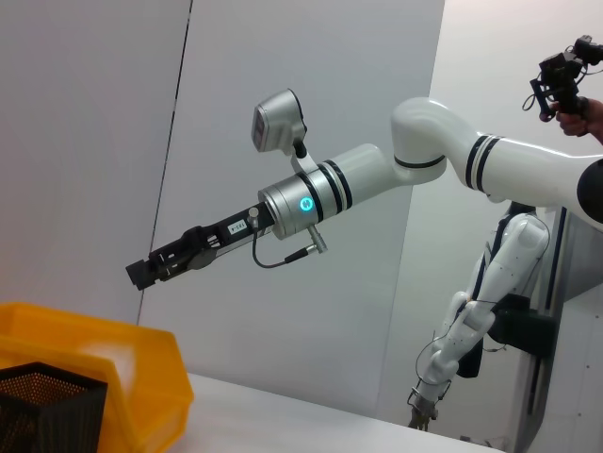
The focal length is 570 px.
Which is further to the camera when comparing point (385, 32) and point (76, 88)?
point (385, 32)

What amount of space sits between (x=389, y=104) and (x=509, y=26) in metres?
1.834

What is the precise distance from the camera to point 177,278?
958 mm

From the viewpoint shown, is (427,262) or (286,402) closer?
(286,402)

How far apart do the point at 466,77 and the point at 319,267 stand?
1.847 metres

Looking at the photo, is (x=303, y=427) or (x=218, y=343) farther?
(x=218, y=343)

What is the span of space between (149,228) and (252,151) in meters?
0.214

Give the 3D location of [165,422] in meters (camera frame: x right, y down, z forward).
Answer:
(-0.122, 0.181, 0.542)

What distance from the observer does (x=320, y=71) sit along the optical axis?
0.921 m

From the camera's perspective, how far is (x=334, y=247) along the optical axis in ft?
2.984

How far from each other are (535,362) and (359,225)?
1411 mm

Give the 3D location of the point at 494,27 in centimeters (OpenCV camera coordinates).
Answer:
(84.1, -85.2, 245.1)

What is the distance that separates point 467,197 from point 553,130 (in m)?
0.435

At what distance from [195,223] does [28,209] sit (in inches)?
12.93

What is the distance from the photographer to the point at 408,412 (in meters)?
2.505

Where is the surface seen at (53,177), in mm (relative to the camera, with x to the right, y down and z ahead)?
(-289, -61, 691)

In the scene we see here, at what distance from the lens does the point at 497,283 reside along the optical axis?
77.35 inches

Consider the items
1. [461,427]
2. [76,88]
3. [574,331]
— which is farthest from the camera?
[461,427]

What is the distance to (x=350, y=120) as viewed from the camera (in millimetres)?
912

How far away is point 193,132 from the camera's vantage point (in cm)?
96.0

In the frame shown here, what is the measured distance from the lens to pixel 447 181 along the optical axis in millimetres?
2503

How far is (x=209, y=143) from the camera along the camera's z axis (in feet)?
3.129

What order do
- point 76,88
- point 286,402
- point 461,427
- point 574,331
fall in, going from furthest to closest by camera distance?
point 461,427, point 574,331, point 286,402, point 76,88
